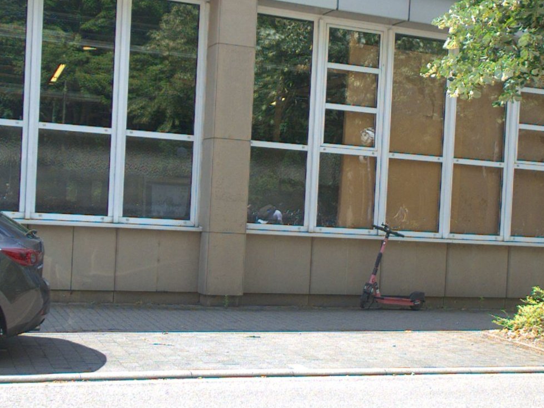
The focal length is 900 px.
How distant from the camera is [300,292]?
13299mm

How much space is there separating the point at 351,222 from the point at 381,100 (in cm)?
185

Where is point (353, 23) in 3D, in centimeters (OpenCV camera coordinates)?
(124, -261, 1369)

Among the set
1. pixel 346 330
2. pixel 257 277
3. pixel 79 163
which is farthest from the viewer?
pixel 257 277

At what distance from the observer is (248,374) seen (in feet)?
27.2

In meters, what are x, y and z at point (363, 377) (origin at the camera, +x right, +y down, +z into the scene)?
(0.90, 1.61, 8.74)

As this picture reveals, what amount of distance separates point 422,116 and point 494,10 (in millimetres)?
4293

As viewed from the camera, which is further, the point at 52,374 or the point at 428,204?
the point at 428,204

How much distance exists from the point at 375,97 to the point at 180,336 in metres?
5.56

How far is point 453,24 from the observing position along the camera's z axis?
33.9 feet

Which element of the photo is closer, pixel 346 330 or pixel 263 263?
pixel 346 330

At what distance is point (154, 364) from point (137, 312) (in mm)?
3195

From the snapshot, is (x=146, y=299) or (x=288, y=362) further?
(x=146, y=299)

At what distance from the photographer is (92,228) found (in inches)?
475

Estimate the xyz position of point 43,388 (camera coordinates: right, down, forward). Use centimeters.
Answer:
(-191, 148, 753)

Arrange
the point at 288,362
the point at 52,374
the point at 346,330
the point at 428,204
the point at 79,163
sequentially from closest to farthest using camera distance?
the point at 52,374 < the point at 288,362 < the point at 346,330 < the point at 79,163 < the point at 428,204

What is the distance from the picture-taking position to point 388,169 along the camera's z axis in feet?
45.7

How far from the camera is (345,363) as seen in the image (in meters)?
9.28

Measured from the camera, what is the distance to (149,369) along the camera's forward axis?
8329mm

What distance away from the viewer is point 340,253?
13.5 m

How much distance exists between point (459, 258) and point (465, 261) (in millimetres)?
112

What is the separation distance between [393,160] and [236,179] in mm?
2824

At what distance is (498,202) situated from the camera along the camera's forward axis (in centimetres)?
1478
